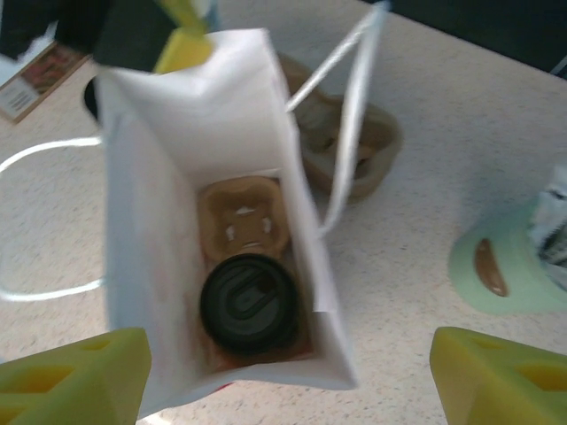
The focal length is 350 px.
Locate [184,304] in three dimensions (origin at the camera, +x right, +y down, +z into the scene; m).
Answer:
(-0.086, 0.075, 0.296)

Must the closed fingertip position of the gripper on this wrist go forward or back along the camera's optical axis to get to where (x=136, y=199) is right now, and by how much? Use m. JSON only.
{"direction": "forward", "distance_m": 0.141}

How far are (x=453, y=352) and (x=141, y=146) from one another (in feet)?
0.793

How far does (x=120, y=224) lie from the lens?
200mm

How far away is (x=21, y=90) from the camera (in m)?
0.487

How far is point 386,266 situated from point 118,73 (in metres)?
0.350

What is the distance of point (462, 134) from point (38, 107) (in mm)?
623

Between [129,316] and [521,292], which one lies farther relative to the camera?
[521,292]

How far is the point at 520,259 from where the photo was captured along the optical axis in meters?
0.290

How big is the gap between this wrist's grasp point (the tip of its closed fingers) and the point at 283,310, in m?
0.205

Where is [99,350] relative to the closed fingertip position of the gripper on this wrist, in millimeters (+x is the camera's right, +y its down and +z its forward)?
(-43, -4, -16)

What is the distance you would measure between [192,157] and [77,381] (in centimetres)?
30.2

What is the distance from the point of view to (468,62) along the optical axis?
0.518 m

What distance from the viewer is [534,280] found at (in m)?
0.282

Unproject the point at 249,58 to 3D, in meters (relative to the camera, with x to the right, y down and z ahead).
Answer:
(-0.023, -0.104, 0.228)

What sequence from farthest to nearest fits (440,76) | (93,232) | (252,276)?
(440,76) > (93,232) > (252,276)

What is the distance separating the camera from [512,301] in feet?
1.090

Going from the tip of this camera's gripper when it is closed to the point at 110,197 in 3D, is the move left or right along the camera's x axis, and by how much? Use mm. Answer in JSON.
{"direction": "left", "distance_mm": 99}

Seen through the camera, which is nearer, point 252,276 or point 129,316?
point 129,316

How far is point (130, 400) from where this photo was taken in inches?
3.33

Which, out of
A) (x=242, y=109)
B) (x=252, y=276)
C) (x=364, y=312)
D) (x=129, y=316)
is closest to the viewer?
(x=129, y=316)

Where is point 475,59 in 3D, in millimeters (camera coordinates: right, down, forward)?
(288, -236, 518)

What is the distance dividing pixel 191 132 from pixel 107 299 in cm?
17.4

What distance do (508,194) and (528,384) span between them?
0.469 metres

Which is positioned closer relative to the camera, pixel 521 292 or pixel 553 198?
pixel 553 198

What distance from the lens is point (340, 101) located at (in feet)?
1.305

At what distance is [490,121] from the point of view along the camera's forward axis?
1.596ft
